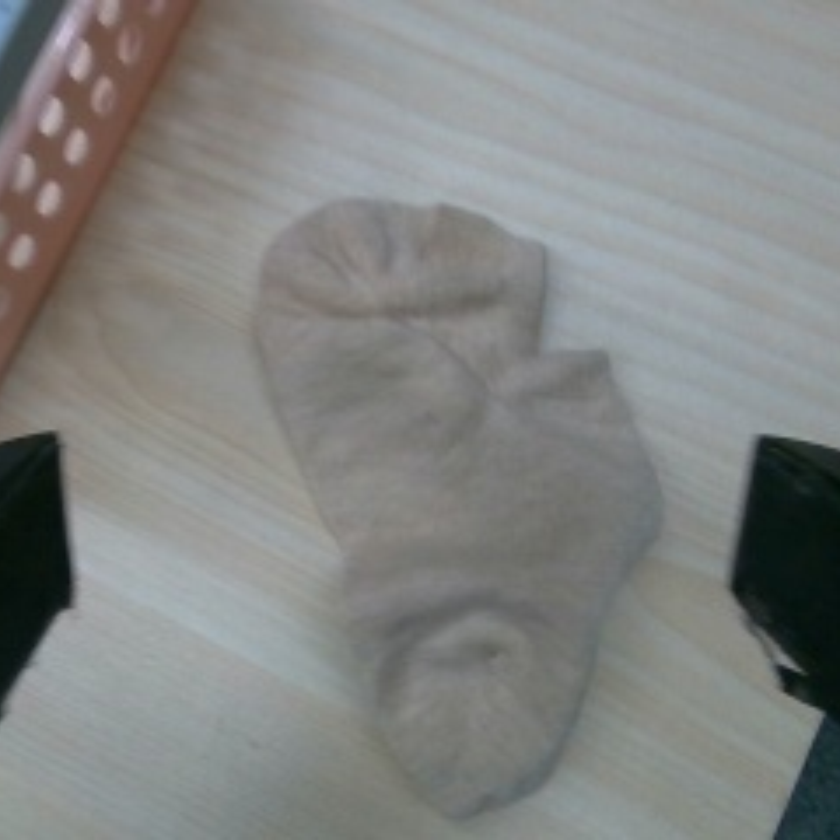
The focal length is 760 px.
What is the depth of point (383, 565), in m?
0.20
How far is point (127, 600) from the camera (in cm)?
20.0
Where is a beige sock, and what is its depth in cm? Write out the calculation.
Pixel: (463, 439)
Edges: (387, 205), (563, 744)
Span in the image = sqrt((563 - 387)^2 + (744 - 205)^2) = 567 px
Real span ≈ 14.6 cm
Distance = focal length * real span / span in the image = 760 * 14.6 / 567 = 19.6 cm
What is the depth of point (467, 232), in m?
0.20
